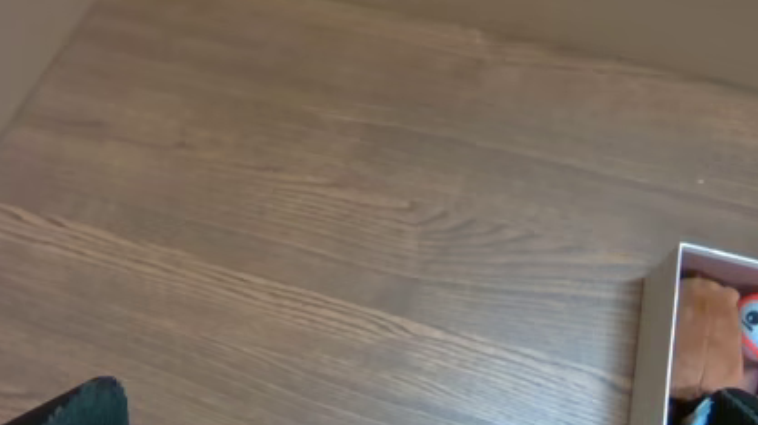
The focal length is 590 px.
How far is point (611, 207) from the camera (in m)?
0.627
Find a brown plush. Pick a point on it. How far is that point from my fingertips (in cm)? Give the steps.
Where the fingertips would meet: pixel (415, 408), depth: about 9.5 cm
Brown plush: pixel (706, 340), depth: about 47.9 cm
Forward = object depth - fingertip depth = 47.9 - 9.5 = 38.4 cm
Right of the fingertips: about 23.3 cm
Down from the fingertips: about 8.1 cm
Distance = sqrt(forward^2 + right^2 + down^2) = sqrt(38.4^2 + 23.3^2 + 8.1^2) = 45.6 cm
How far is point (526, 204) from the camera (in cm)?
62.8
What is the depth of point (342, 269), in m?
0.593
